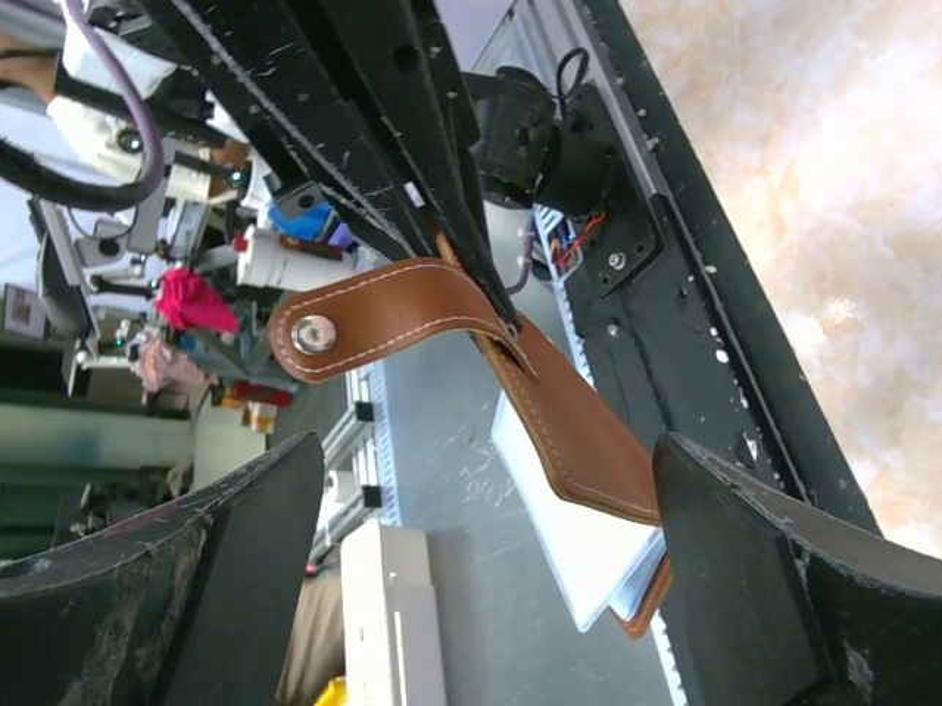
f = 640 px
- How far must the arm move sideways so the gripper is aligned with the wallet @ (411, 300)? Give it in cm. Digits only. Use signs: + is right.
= -1.9
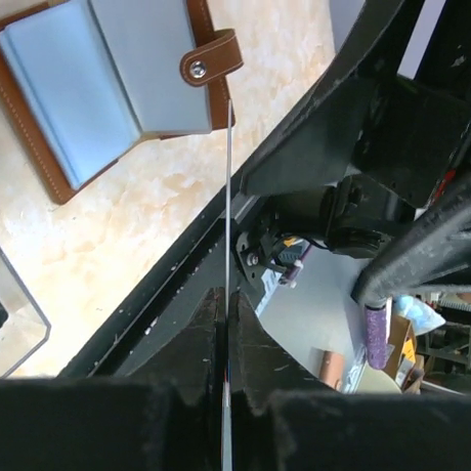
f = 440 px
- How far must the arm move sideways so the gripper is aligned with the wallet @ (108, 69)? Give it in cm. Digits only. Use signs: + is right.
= -7.6
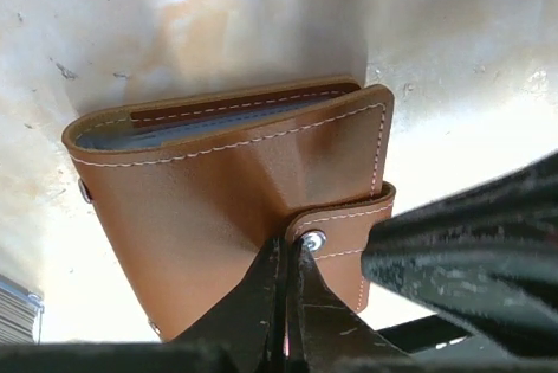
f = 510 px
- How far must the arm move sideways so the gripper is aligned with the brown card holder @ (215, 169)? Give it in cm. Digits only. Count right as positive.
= -1.7
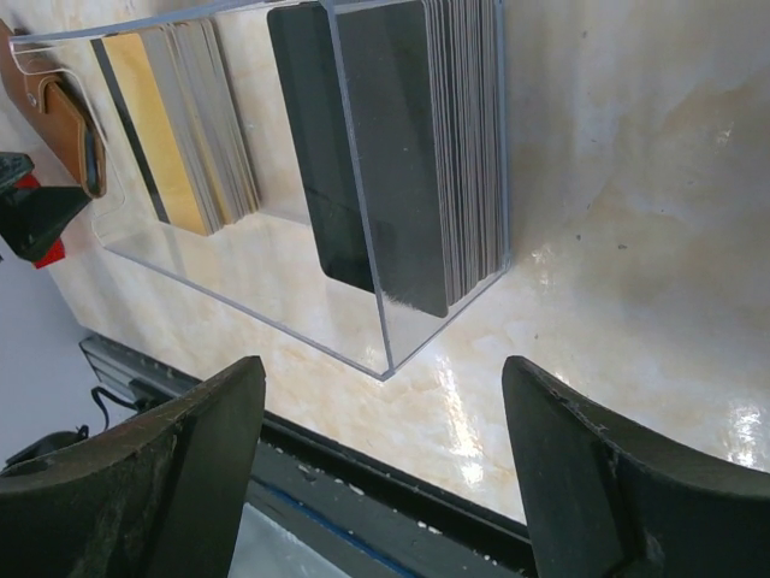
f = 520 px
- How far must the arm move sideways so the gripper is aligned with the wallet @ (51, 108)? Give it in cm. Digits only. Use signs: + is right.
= -23.4
